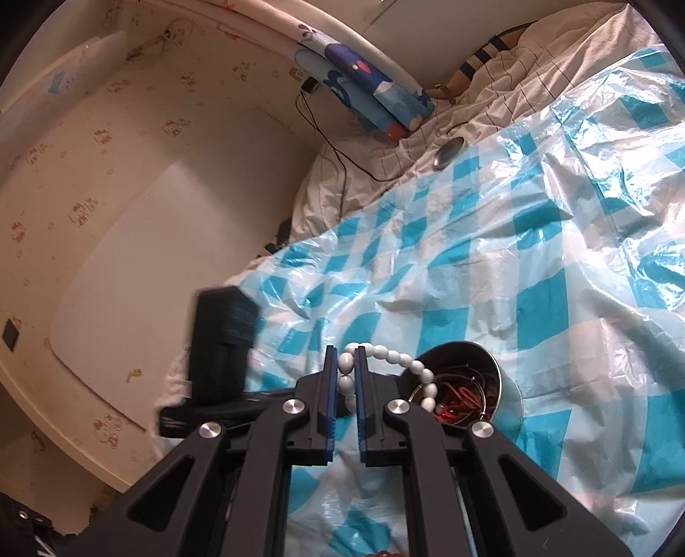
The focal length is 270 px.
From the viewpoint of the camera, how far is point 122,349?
0.61 meters

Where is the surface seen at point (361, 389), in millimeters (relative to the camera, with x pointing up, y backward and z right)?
(-39, -89, 7)

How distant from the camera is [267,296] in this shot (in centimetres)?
57.3

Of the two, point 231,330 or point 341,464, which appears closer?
point 231,330

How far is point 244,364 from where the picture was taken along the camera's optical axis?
186 mm

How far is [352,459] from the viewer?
220mm

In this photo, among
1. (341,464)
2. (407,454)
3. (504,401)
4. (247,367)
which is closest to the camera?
(407,454)

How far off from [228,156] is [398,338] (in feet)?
3.35

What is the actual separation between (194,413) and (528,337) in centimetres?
24.5

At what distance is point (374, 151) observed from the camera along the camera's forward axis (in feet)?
2.53

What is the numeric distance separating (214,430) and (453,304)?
9.99 inches

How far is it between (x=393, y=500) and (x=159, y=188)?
42.10 inches

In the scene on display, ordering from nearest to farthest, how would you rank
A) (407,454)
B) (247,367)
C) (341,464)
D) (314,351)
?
(407,454), (247,367), (341,464), (314,351)

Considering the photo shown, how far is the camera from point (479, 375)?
17.0 cm

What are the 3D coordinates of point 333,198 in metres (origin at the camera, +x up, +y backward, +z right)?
(0.233, -0.764, -0.026)

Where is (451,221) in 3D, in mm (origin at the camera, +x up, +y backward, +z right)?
(84, -365, 159)

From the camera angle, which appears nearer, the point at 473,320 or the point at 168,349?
the point at 473,320

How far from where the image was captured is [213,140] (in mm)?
927

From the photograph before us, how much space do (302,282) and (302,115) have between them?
2.450ft

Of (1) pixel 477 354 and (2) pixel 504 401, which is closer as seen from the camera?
(2) pixel 504 401

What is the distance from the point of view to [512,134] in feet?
1.16

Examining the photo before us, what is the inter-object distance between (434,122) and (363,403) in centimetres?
75.8

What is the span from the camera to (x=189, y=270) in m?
0.79
